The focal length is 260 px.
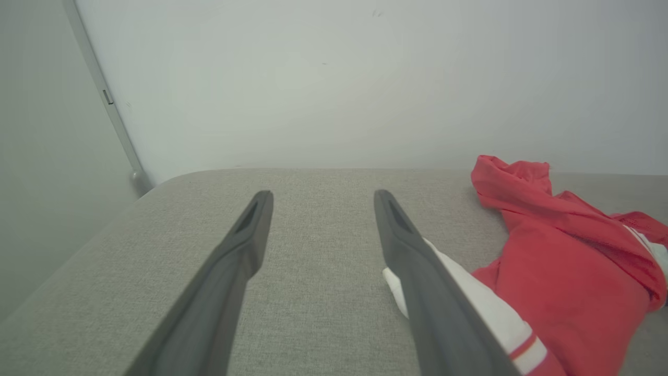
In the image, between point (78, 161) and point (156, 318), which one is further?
point (78, 161)

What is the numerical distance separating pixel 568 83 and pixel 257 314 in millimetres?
735

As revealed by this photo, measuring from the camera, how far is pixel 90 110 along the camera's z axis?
576 millimetres

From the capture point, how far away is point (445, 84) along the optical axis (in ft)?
1.816

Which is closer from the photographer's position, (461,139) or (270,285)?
(270,285)

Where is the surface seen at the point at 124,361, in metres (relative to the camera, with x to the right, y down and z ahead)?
(-0.164, 0.144, 0.193)

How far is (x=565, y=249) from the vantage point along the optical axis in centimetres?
23.1

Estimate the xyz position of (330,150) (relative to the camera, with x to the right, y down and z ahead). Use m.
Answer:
(-0.003, -0.078, 0.650)

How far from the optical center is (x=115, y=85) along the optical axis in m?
0.614

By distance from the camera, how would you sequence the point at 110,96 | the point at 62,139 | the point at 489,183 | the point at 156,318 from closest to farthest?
the point at 156,318, the point at 489,183, the point at 62,139, the point at 110,96

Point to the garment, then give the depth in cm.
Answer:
(568,261), 22.3 cm

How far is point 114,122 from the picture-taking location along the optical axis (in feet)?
2.092

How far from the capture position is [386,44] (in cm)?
52.6

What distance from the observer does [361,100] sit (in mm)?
584

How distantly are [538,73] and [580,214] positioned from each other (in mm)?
431

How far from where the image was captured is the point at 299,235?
0.304m

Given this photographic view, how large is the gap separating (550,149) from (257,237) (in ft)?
2.514

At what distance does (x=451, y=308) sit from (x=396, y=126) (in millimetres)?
585

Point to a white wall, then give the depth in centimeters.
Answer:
[334,78], 56.7 centimeters
